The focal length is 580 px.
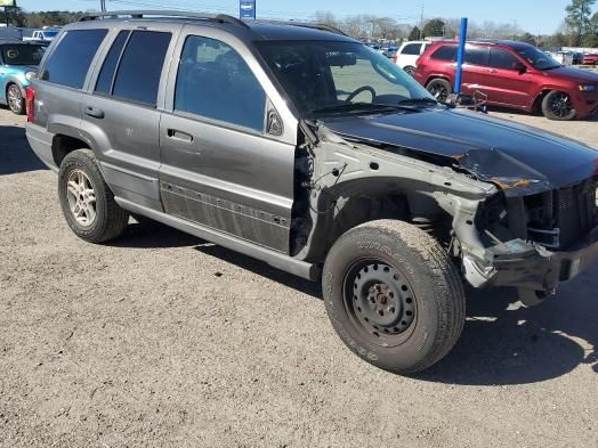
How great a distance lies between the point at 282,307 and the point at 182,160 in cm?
126

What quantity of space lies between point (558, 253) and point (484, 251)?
492 mm

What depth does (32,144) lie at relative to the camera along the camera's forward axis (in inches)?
225

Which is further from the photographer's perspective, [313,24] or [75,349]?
[313,24]

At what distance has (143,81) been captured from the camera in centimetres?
442

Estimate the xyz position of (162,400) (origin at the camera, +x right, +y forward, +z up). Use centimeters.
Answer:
(-71, 309, -92)

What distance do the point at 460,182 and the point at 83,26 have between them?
3889 millimetres

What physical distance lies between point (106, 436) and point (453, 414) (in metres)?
1.71

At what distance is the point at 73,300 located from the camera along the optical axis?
4221 millimetres

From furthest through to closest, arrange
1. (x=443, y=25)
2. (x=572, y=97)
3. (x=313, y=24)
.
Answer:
(x=443, y=25)
(x=572, y=97)
(x=313, y=24)

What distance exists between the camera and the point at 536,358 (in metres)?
3.50

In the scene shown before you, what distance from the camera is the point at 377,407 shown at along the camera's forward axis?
3039mm

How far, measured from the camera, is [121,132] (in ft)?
14.9

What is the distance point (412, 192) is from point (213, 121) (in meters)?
1.49

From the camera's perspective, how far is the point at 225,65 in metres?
3.93

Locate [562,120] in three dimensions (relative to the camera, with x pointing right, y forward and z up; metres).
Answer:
(6.44, 13.92, 2.54)

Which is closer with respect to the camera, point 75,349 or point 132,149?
point 75,349

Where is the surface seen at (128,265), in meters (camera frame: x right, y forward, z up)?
(-1.40, 4.85, -0.34)

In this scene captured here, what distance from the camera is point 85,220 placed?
17.3ft

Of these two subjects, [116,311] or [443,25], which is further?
[443,25]

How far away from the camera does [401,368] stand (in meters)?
3.25

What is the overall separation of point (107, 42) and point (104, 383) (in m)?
2.88

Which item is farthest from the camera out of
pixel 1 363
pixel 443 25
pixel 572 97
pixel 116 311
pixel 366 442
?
pixel 443 25
